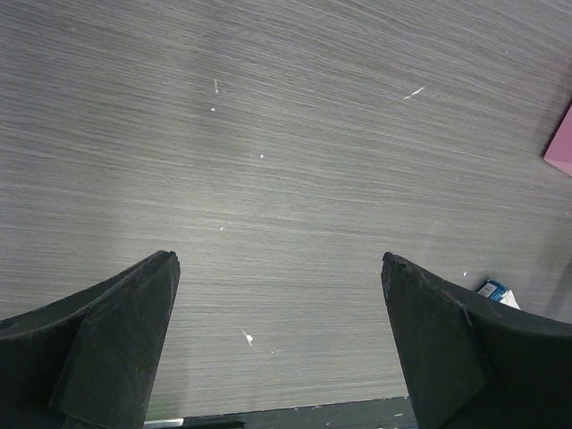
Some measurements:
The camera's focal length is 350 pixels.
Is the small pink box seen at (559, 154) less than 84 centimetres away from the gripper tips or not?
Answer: yes
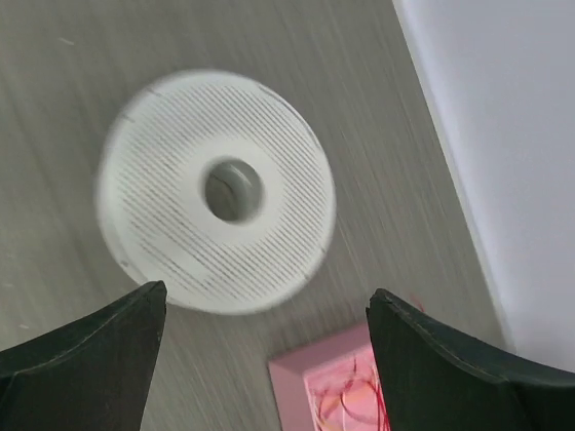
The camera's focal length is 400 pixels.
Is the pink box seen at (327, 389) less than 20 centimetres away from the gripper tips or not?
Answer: no
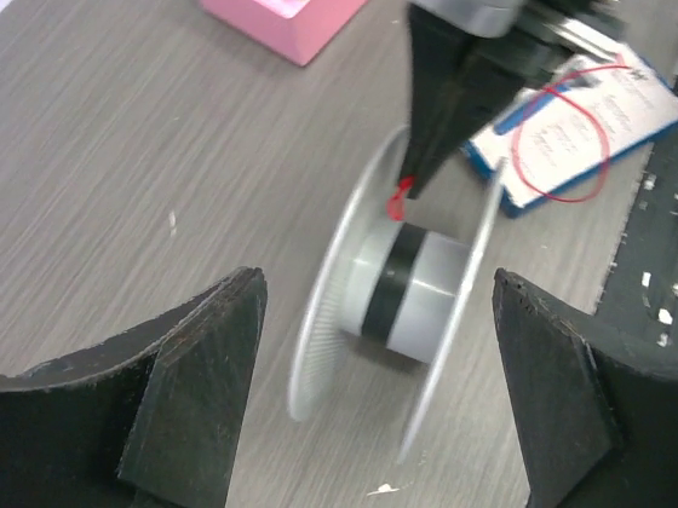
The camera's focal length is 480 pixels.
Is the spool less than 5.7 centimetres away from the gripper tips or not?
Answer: no
